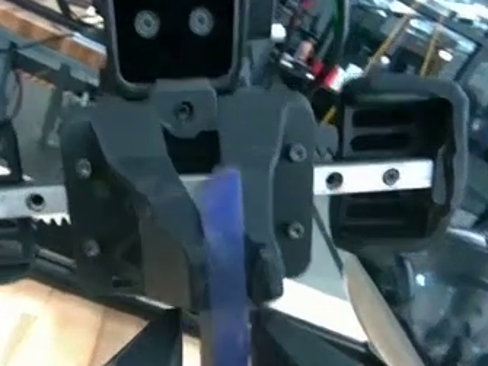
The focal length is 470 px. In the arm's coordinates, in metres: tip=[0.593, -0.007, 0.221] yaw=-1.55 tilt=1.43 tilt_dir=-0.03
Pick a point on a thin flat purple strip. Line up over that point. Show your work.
Thin flat purple strip: pixel (223, 321)
Going straight down, the gripper lands at: (224, 331)
Error right in the picture ≈ -0.007 m
Error up in the picture ≈ -0.017 m (measured parallel to the ground, though from here the point appears above the landing spot)
Picture right, in the arm's axes = (cos(yaw), sin(yaw)) = (cos(-1.55), sin(-1.55)) = (0.021, -1.000)
Picture up, in the arm's axes = (-sin(yaw), cos(yaw)) = (1.000, 0.021)
Move = error right × picture right + error up × picture up = -0.007 × (0.021, -1.000) + (-0.017) × (1.000, 0.021) = (-0.017, 0.007) m
New position = tip + move = (0.593, -0.007) + (-0.017, 0.007) = (0.576, 0.000) m
Length of the move = √((-0.017)² + 0.007²) = 0.018 m
Already lined up (within 0.02 m)? 0.018 < 0.02, so yes
